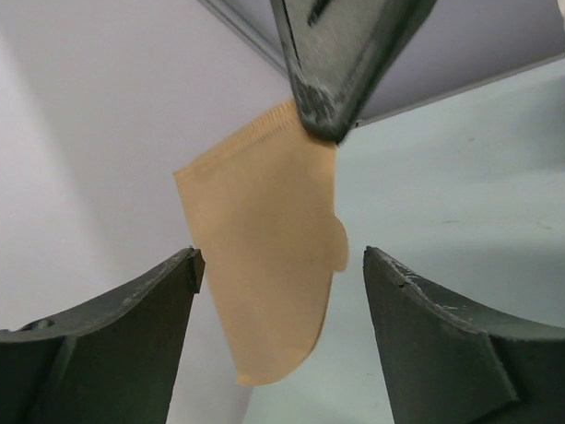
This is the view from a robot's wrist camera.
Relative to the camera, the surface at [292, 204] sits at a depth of 0.13 metres.
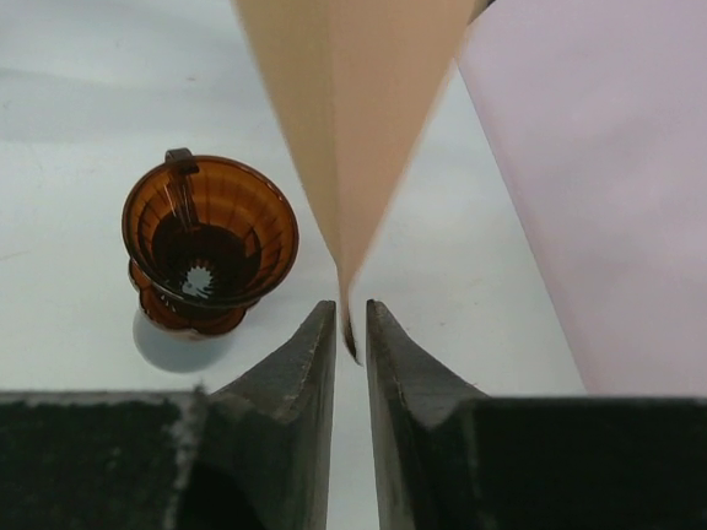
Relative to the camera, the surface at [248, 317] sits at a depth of 0.49 metres.
